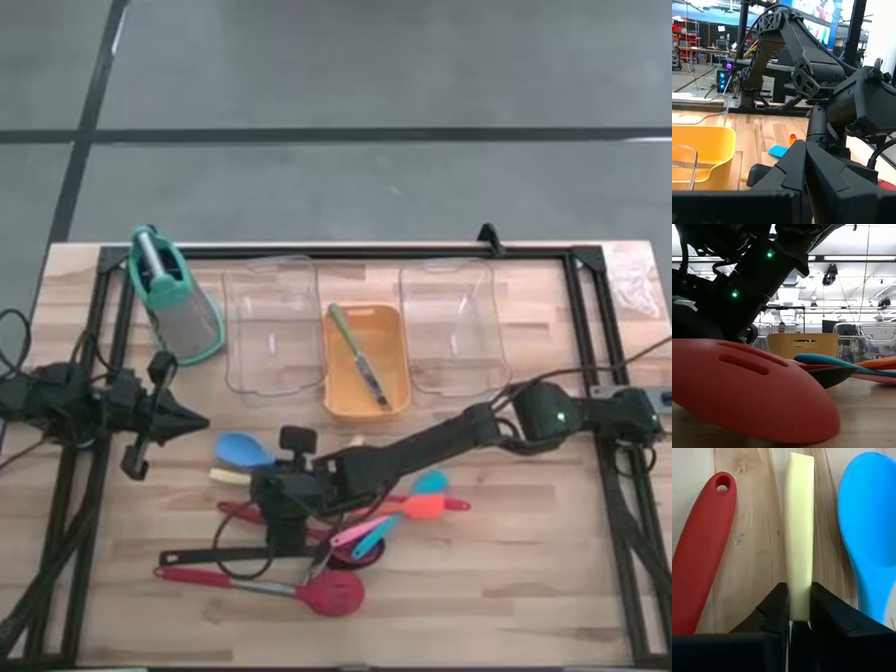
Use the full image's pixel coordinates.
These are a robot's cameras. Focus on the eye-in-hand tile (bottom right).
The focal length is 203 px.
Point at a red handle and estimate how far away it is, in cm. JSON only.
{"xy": [694, 554], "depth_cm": 10.2}
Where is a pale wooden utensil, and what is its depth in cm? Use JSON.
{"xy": [799, 529], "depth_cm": 10.1}
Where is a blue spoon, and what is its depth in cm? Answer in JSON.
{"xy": [877, 523], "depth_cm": 12.6}
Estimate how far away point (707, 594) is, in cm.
10.1
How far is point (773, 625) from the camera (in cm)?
6.3
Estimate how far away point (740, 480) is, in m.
0.140
